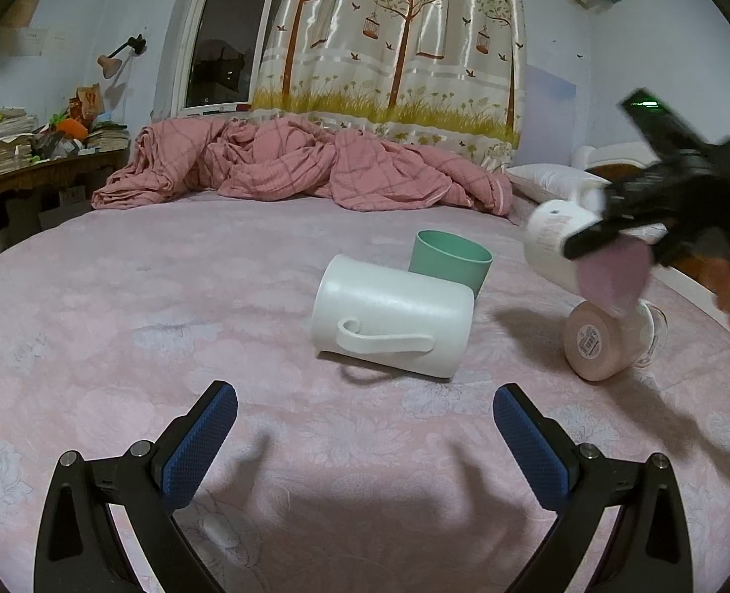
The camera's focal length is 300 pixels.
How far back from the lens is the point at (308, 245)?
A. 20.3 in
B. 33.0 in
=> A
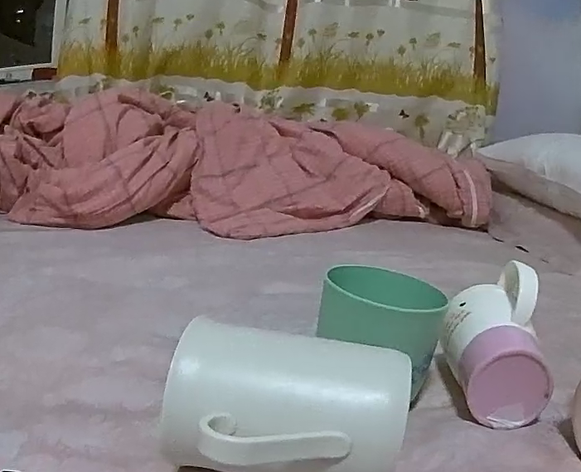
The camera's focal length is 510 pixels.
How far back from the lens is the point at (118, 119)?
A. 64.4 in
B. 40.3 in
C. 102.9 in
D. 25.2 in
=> B
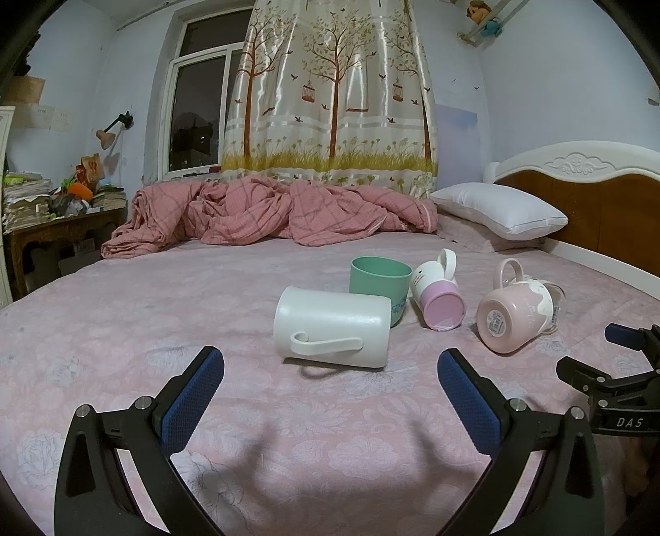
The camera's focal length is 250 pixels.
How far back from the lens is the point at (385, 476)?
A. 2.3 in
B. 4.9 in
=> B
